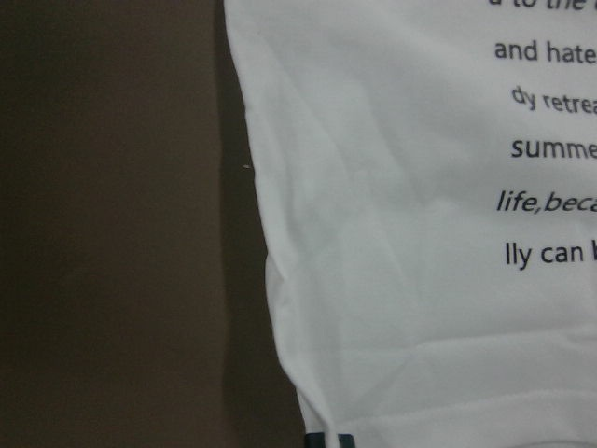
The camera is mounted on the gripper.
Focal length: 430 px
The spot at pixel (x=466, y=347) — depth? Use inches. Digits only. 7.0
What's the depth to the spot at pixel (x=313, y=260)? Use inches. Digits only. 6.5
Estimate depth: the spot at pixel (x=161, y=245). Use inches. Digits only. 6.2
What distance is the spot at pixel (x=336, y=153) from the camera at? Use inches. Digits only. 6.6
